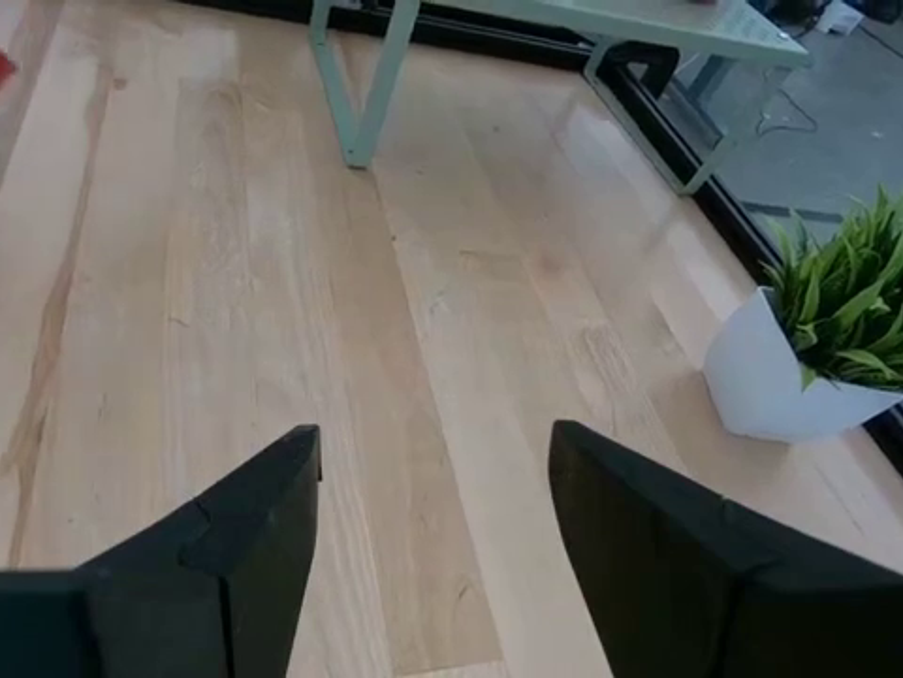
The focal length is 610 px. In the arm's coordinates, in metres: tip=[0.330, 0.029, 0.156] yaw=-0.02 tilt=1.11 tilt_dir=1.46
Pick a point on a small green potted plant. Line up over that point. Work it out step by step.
Small green potted plant: at (843, 339)
Going straight down, the gripper lands: below the image
Offset right in the image ≈ 0.234 m
Offset up in the image ≈ 0.137 m
Image right, in the arm's axes = (cos(yaw), sin(yaw)) = (cos(-0.02), sin(-0.02)) = (1.000, -0.020)
Image up, in the arm's axes = (-sin(yaw), cos(yaw)) = (0.020, 1.000)
Move = offset right · image right + offset up · image up = 0.234 · (1.000, -0.020) + 0.137 · (0.020, 1.000) = (0.237, 0.132) m
New position = tip + move = (0.330, 0.029) + (0.237, 0.132) = (0.567, 0.161) m
Length of the move = √(0.237² + 0.132²) = 0.271 m
Lined up already (within 0.02 m)? 0.271 ≥ 0.02, so no
